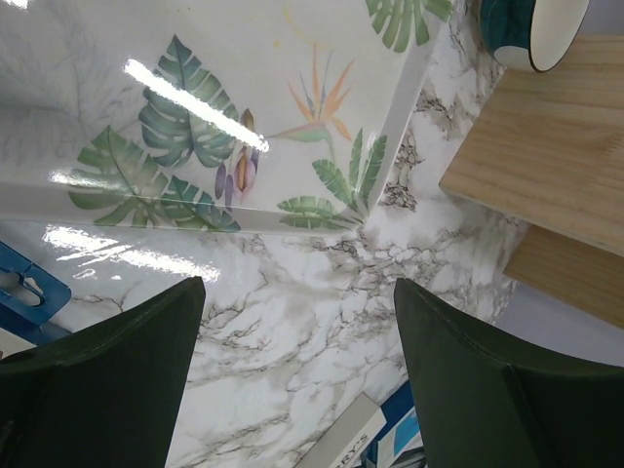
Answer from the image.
how far left-right is the floral tray at (x=228, y=116) relative to the hand
A. right by 4 cm B. left by 4 cm
B
Given the gripper's current pointing direction, how far ahead of the fingertips is the floral tray at (x=228, y=116)?
A. 7 cm B. 5 cm C. 3 cm D. 11 cm
D
